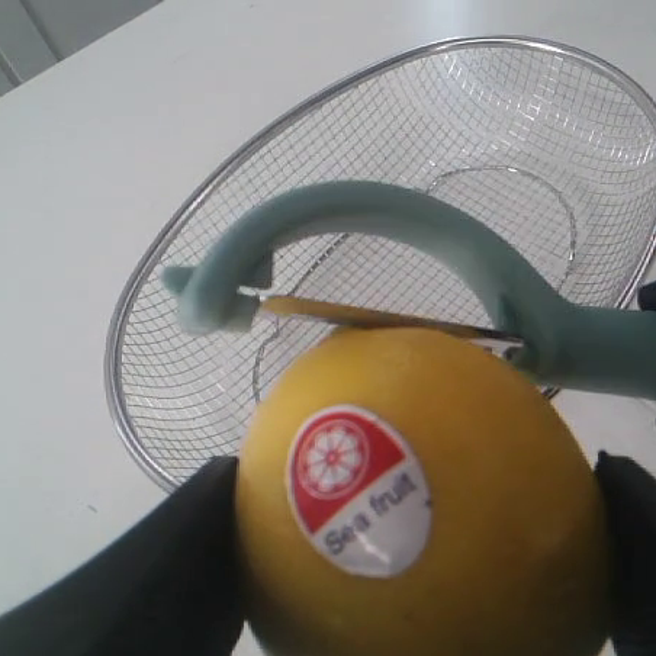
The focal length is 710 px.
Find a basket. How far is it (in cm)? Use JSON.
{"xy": [648, 140], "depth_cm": 37.4}
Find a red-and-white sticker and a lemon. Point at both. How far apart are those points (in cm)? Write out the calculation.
Red-and-white sticker: at (359, 488), depth ≈ 9.2 cm
Lemon: at (414, 508), depth ≈ 9.1 cm
Gap in the image plane ≈ 0.7 cm
Depth gap = 9.2 - 9.1 = 0.1 cm
Distance = sqrt(gap in the image plane^2 + depth gap^2) = sqrt(0.7^2 + 0.1^2) = 0.7 cm
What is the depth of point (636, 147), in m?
0.386
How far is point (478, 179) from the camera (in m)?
0.438
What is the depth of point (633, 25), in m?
0.507
